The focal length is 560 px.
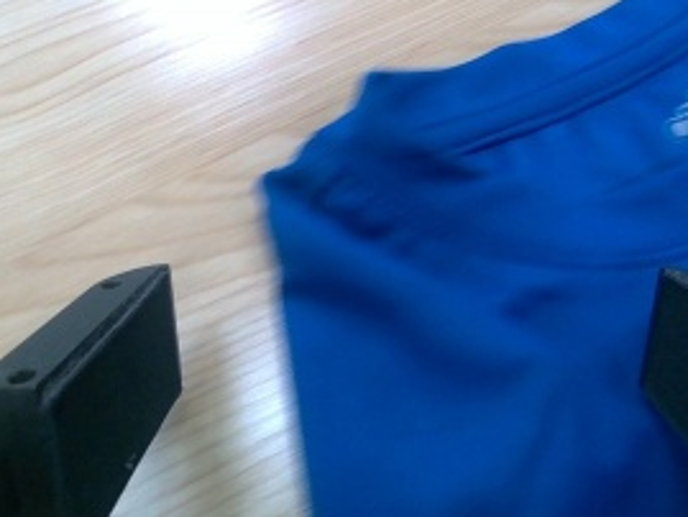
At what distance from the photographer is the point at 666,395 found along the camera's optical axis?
8.4cm

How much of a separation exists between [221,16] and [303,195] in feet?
0.206

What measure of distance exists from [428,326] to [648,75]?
0.296 ft

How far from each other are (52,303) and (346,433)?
0.068 meters

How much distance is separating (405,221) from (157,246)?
0.177 ft

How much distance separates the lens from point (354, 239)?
4.18 inches

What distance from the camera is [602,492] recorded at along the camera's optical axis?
81 millimetres

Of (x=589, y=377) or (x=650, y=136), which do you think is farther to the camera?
(x=650, y=136)

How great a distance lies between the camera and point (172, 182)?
126 millimetres

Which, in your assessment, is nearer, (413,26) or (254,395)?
(254,395)

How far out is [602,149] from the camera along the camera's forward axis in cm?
12.3

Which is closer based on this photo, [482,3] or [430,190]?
[430,190]

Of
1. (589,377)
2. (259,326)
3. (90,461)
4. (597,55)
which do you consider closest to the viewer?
(90,461)

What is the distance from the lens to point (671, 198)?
0.101 m

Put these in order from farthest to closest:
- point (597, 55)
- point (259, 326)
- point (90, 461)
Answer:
point (597, 55), point (259, 326), point (90, 461)

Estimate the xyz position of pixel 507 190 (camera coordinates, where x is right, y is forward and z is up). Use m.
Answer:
(0.035, 0.118, 0.015)

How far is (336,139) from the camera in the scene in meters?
0.126

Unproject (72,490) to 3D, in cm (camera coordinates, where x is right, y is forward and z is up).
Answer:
(-3.0, 6.3, -2.6)

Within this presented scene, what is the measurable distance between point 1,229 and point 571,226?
0.391 feet

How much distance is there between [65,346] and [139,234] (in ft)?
0.191

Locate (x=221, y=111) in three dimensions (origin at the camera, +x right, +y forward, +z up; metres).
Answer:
(-0.030, 0.134, 0.036)

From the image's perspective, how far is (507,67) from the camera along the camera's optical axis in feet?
0.436

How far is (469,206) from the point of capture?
0.353 feet
